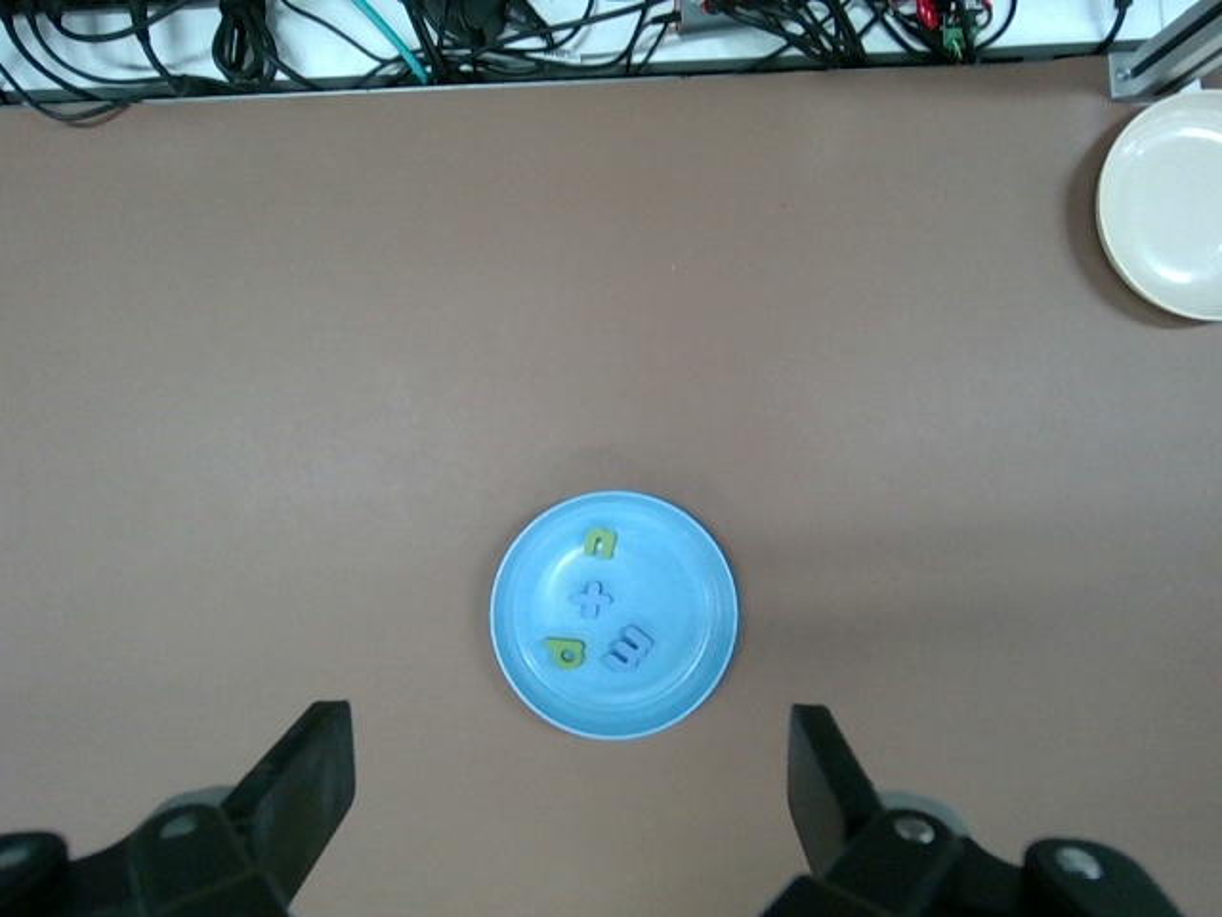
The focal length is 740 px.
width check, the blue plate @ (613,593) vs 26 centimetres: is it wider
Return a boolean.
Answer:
False
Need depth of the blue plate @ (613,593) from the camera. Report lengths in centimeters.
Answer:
61.5 centimetres.
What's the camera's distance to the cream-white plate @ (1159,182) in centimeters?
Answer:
65.1 centimetres.
